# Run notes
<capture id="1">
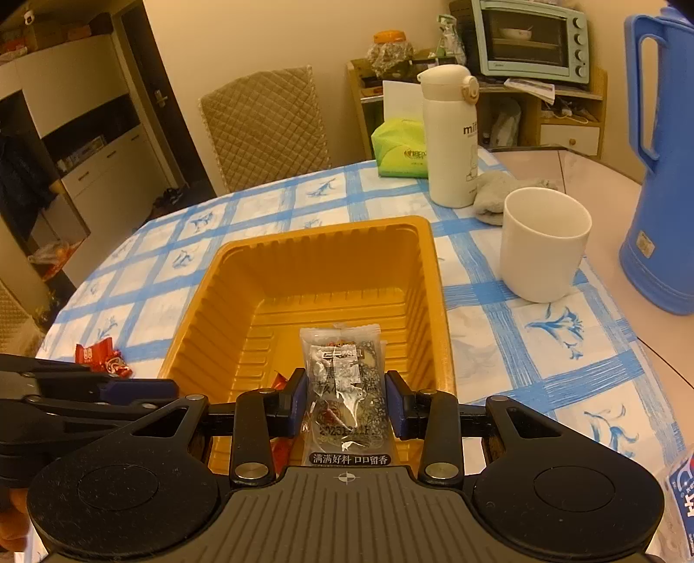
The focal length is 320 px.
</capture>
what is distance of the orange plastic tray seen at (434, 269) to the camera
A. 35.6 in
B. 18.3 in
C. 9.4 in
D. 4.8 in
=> C
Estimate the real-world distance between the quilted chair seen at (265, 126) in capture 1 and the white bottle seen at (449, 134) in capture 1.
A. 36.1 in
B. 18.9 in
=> A
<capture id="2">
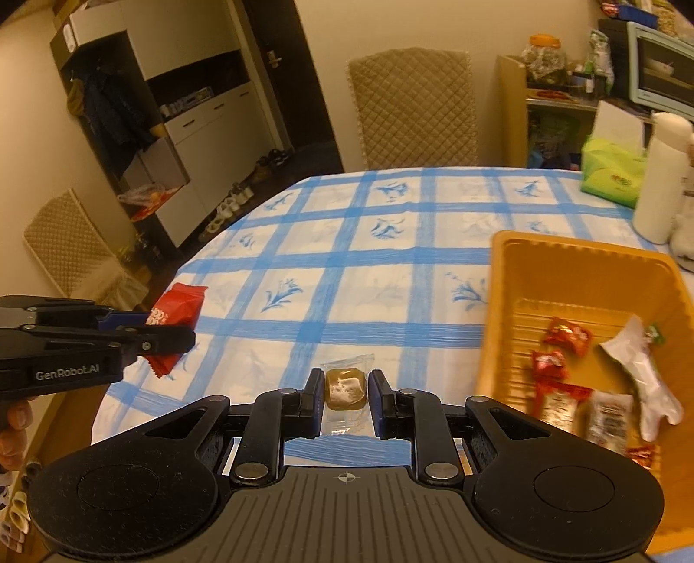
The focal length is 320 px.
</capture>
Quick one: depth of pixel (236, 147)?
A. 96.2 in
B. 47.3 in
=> A
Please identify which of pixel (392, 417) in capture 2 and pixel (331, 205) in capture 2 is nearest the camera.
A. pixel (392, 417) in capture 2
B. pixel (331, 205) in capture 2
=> A
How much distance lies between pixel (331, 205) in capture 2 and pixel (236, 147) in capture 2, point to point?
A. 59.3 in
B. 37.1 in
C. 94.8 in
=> C
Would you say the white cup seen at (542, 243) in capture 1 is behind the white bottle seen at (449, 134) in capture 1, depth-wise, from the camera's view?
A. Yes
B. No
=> B
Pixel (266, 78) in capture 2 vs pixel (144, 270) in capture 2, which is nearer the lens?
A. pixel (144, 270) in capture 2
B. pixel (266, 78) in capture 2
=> A
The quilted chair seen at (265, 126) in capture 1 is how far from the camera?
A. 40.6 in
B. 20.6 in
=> A
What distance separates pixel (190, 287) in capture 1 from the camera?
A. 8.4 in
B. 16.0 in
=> B
